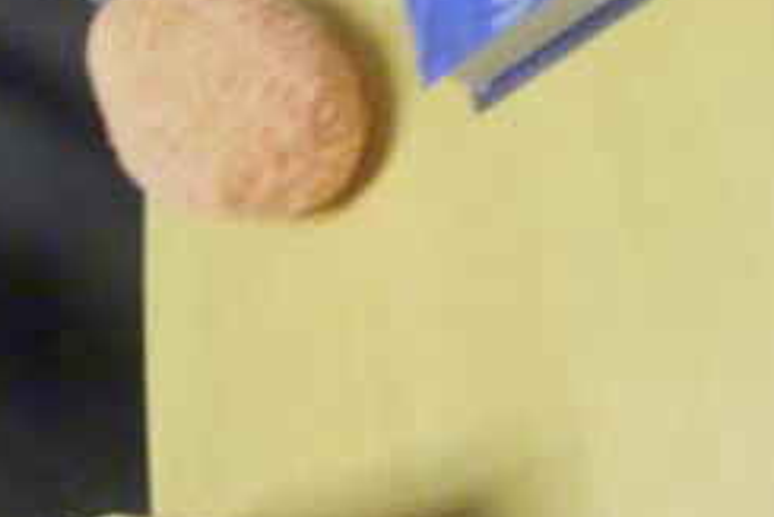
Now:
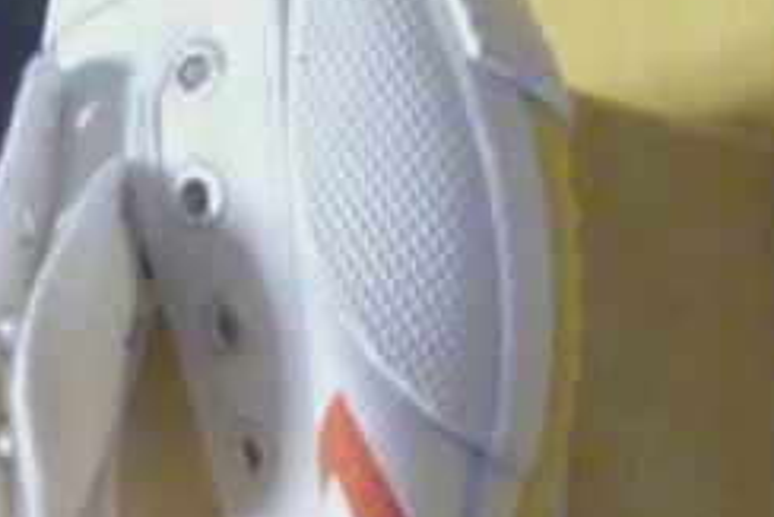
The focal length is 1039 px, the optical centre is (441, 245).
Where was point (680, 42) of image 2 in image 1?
[410, 441]
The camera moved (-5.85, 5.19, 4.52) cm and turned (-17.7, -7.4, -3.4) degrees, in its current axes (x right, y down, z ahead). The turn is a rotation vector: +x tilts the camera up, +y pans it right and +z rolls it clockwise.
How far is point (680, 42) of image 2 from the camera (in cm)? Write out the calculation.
In image 1: (410, 441)
Lens distortion: too large to triangulate
Depth by eye ≈ 42.8 cm
